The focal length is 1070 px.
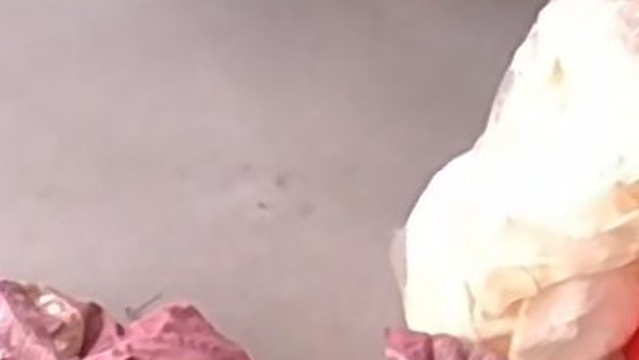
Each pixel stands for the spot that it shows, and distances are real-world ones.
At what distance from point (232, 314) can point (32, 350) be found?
1.159 ft

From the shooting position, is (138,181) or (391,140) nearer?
(138,181)

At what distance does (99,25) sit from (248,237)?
16.90 inches

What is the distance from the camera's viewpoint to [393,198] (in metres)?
1.322

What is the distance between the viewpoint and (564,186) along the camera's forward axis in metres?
0.896

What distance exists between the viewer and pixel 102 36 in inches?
55.67

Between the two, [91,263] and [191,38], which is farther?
[191,38]

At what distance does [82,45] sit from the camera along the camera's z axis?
1394 millimetres

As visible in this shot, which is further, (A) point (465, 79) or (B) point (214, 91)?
(A) point (465, 79)

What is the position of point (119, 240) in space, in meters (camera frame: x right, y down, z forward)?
(-0.216, 0.066, 1.143)

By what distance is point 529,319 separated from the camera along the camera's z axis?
0.949 metres

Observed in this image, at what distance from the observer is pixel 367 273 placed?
118.6cm

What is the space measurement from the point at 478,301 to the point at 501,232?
2.74 inches

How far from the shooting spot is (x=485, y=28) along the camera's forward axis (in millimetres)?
1654

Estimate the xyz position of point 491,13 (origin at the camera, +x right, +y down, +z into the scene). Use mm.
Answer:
(262, -255, 1674)

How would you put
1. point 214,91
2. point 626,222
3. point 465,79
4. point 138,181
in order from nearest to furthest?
point 626,222, point 138,181, point 214,91, point 465,79

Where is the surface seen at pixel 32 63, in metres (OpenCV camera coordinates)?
(-0.372, -0.151, 1.350)

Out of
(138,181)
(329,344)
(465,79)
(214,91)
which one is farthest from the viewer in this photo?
(465,79)

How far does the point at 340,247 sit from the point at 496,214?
28.8 centimetres

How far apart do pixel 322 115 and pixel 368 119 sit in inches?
3.16

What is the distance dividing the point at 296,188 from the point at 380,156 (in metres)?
0.175

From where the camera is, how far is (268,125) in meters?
1.335

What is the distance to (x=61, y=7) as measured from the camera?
1.461 meters
